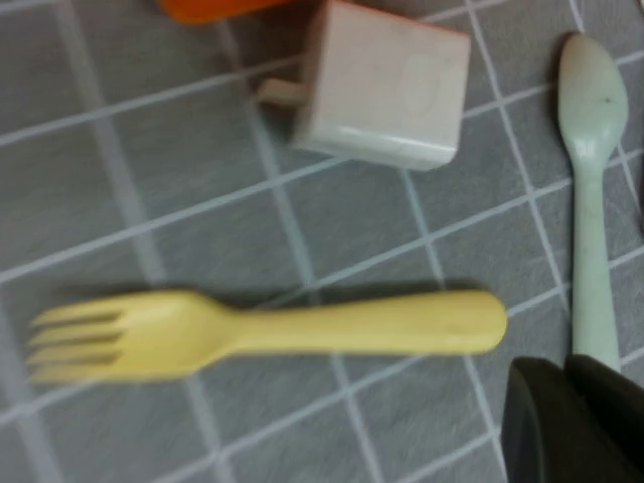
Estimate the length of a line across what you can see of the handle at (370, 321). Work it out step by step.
Physical size ≈ 1.9 cm
Edge pixels: (370, 302), (370, 353)
Size in pixels = 353 − 302 = 51 px
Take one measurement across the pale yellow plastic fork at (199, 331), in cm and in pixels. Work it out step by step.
Physical size ≈ 17.7 cm
Edge pixels: (29, 345), (502, 307)
Size in pixels = √((502 − 29)² + (345 − 307)²) = 475 px
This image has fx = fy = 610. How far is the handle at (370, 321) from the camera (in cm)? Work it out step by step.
Distance from the camera = focal length × physical size / size in pixels = 610 × 1.9 / 51 = 22.7 cm
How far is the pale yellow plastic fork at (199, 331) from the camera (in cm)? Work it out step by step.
Distance from the camera = focal length × physical size / size in pixels = 610 × 17.7 / 475 = 22.7 cm
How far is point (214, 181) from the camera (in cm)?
22.7
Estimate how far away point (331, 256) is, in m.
0.237
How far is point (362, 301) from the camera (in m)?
0.238
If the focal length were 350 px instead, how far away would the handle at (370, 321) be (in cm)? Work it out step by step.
Distance from the camera = focal length × physical size / size in pixels = 350 × 1.9 / 51 = 13.0 cm
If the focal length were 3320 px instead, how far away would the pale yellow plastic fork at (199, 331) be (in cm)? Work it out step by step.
Distance from the camera = focal length × physical size / size in pixels = 3320 × 17.7 / 475 = 123.7 cm
